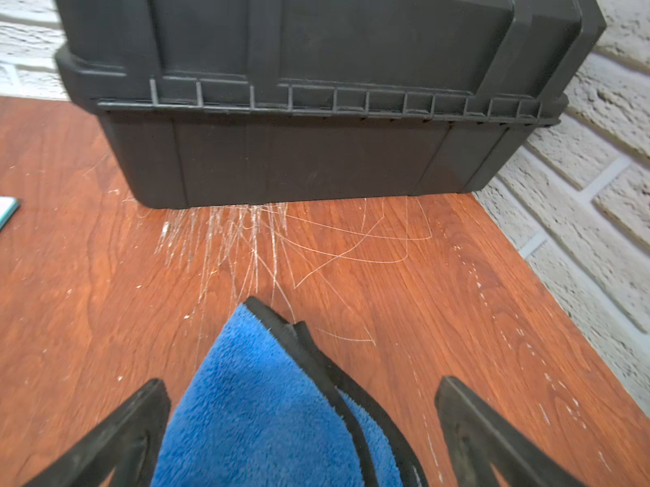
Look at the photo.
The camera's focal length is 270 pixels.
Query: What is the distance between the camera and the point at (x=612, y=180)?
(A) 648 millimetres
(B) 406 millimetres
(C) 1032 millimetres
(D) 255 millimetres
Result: (D) 255 millimetres
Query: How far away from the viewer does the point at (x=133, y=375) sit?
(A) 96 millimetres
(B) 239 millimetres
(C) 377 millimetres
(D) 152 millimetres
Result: (D) 152 millimetres
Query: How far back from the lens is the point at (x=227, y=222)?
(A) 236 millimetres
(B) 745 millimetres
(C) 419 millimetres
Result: (A) 236 millimetres
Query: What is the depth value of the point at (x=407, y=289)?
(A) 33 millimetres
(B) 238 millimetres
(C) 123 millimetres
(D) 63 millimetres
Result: (B) 238 millimetres
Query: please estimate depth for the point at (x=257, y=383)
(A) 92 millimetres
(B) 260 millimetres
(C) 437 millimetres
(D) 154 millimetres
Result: (D) 154 millimetres
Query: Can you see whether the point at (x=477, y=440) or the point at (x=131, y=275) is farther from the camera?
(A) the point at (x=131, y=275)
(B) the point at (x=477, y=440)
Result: (A) the point at (x=131, y=275)
